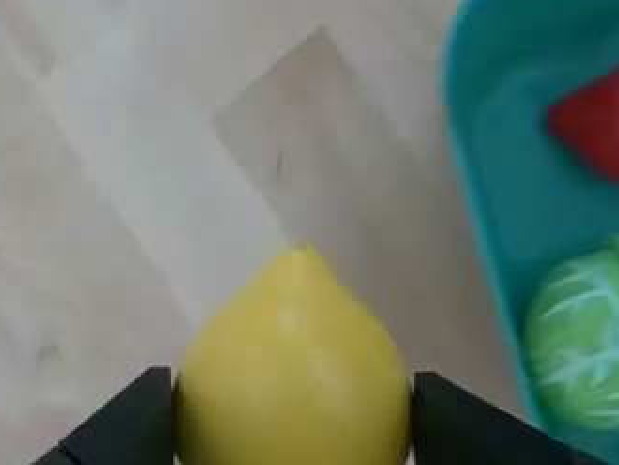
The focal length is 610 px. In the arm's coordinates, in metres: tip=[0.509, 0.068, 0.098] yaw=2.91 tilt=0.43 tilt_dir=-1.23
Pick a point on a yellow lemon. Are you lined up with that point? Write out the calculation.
Yellow lemon: at (294, 377)
Going straight down, the gripper lands at: (308, 406)
Offset right in the image ≈ 0.001 m
Offset up in the image ≈ 0.008 m
Image right, in the arm's axes = (cos(yaw), sin(yaw)) = (cos(2.91), sin(2.91)) = (-0.973, 0.230)
Image up, in the arm's axes = (-sin(yaw), cos(yaw)) = (-0.230, -0.973)
Move = offset right * image right + offset up * image up = 0.001 * (-0.973, 0.230) + 0.008 * (-0.230, -0.973) = (-0.003, -0.008) m
New position = tip + move = (0.509, 0.068) + (-0.003, -0.008) = (0.506, 0.060) m
Distance to move = sqrt((-0.003)^2 + (-0.008)^2) = 0.009 m
Lined up (within 0.02 m)? 0.009 < 0.02, so yes
